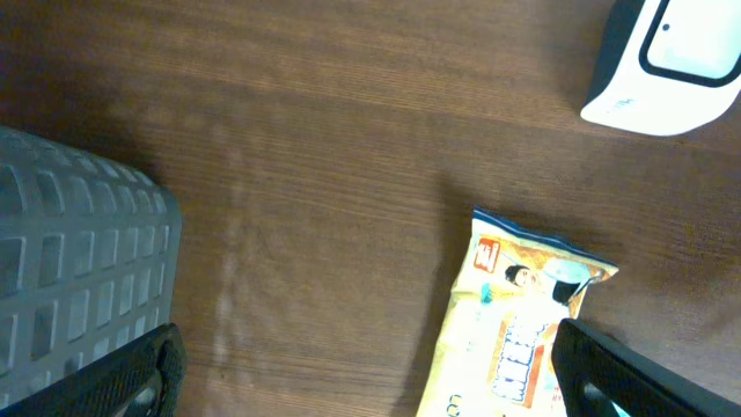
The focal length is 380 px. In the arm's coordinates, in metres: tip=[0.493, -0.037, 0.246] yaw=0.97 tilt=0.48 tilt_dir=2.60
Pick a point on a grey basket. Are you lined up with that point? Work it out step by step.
Grey basket: pixel (90, 221)
Going straight down, the gripper lands at: (379, 252)
Error right in the image ≈ -0.160 m
Error up in the image ≈ 0.028 m
Image right, in the arm's axes = (cos(yaw), sin(yaw)) = (cos(0.97), sin(0.97)) = (0.565, 0.825)
Image up, in the arm's axes = (-sin(yaw), cos(yaw)) = (-0.825, 0.565)
Move = error right · image right + error up · image up = -0.160 · (0.565, 0.825) + 0.028 · (-0.825, 0.565) = (-0.113, -0.116) m
New position = tip + move = (0.493, -0.037) + (-0.113, -0.116) = (0.380, -0.153) m
Distance to move = √((-0.113)² + (-0.116)²) = 0.162 m
Lined up (within 0.02 m)? 0.162 ≥ 0.02, so no
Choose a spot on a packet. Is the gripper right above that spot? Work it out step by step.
Packet: pixel (526, 276)
Going straight down, the gripper lands at: (379, 252)
Error right in the image ≈ 0.121 m
Error up in the image ≈ -0.015 m
Image right, in the arm's axes = (cos(yaw), sin(yaw)) = (cos(0.97), sin(0.97)) = (0.565, 0.825)
Image up, in the arm's axes = (-sin(yaw), cos(yaw)) = (-0.825, 0.565)
Move = error right · image right + error up · image up = 0.121 · (0.565, 0.825) + (-0.015) · (-0.825, 0.565) = (0.081, 0.091) m
New position = tip + move = (0.493, -0.037) + (0.081, 0.091) = (0.574, 0.054) m
Distance to move = √(0.081² + 0.091²) = 0.122 m
Lined up (within 0.02 m)? 0.122 ≥ 0.02, so no
